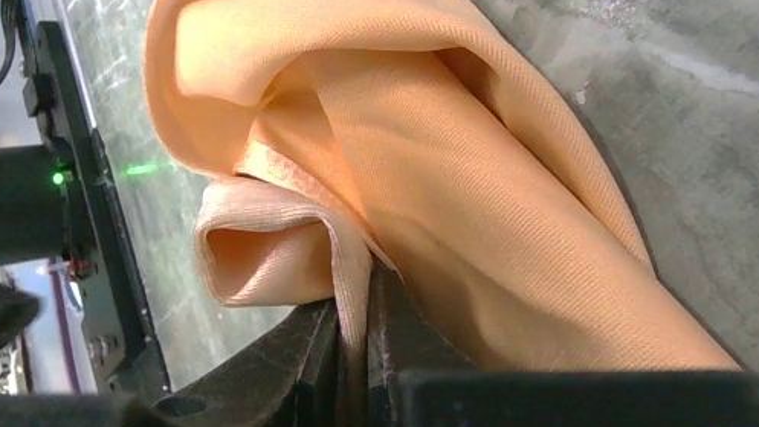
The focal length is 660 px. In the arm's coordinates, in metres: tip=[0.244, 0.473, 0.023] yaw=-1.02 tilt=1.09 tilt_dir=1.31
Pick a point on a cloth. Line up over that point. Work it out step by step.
Cloth: at (390, 144)
Going straight down, the gripper lands at: (403, 272)
Gap right in the image: about 0.026 m
Gap up in the image: about 0.033 m
Image right, in the arm's axes = (cos(yaw), sin(yaw)) = (cos(-1.02), sin(-1.02)) = (0.523, -0.852)
Image up, in the arm's axes = (-sin(yaw), cos(yaw)) = (0.852, 0.523)
Move = gap right * image right + gap up * image up = 0.026 * (0.523, -0.852) + 0.033 * (0.852, 0.523) = (0.042, -0.005) m
Target = tip + move = (0.244, 0.473) + (0.042, -0.005) = (0.286, 0.468) m
Length of the move = sqrt(0.042^2 + (-0.005)^2) = 0.042 m
Lined up before the move (within 0.02 m)? 0.042 >= 0.02, so no
